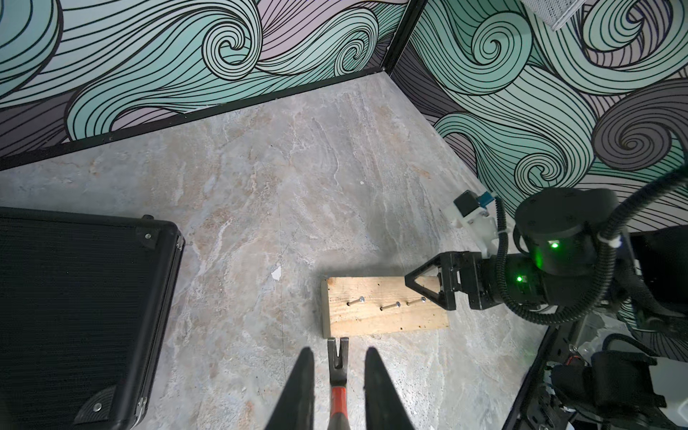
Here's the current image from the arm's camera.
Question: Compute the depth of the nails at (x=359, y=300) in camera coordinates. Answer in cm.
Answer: 36 centimetres.

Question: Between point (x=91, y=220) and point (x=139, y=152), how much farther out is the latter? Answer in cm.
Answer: 11 centimetres.

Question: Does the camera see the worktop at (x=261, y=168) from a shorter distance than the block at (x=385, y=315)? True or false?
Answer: False.

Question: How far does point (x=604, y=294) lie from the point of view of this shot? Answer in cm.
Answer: 23 centimetres.

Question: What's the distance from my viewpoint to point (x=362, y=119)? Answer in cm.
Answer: 59 centimetres.

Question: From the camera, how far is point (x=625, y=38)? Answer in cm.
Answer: 42 centimetres.

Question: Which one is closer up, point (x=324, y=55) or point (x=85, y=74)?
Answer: Point (x=85, y=74).

